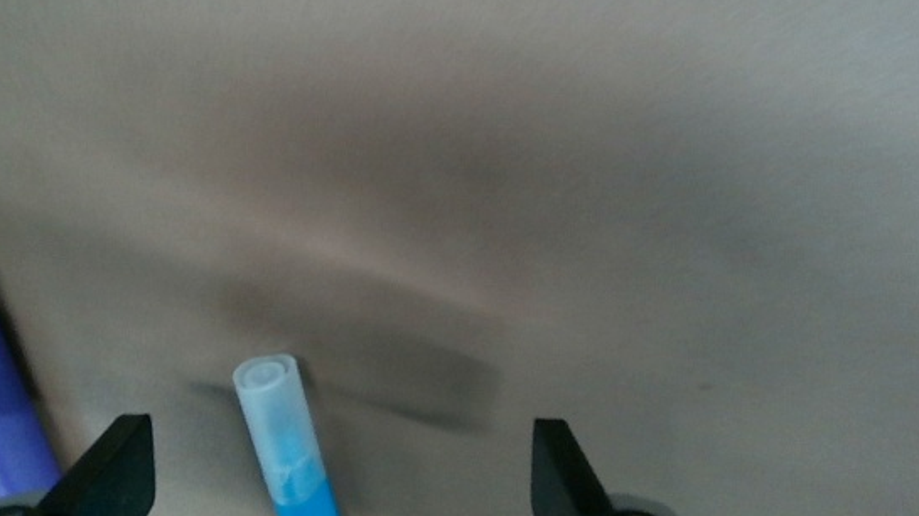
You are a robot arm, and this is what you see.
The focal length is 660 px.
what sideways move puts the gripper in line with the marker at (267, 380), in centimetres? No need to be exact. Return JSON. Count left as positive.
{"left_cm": 2}
